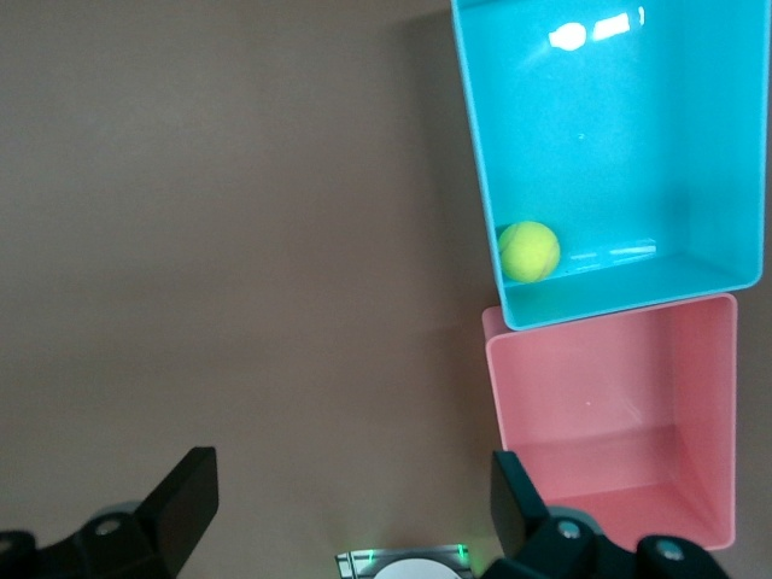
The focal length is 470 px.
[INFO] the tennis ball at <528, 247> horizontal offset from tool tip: 0.158 m to the right.
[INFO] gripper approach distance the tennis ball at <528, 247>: 0.325 m.
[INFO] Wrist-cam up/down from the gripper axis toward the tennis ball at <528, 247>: Up.
